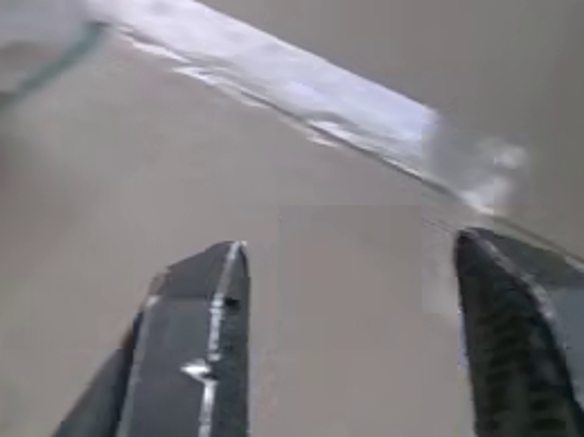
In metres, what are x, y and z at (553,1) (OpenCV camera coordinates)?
(0.082, -0.068, 0.276)

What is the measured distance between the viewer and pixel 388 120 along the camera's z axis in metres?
0.228

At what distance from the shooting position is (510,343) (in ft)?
0.260

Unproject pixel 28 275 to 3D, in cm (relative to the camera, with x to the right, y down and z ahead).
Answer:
(-5.4, 1.2, 18.1)

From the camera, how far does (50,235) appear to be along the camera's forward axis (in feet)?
0.621

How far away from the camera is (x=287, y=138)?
220 mm

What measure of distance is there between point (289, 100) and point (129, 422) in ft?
0.553

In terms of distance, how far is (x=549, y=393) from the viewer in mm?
71

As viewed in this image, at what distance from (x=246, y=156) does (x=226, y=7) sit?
0.060 m

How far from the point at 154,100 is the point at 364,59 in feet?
0.196

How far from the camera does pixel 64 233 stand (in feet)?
0.625

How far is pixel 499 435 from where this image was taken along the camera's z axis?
8.2 cm

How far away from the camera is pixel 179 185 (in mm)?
205

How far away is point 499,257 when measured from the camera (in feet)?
0.279

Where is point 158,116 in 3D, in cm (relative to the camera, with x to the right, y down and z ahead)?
(-3.3, -2.6, 22.0)
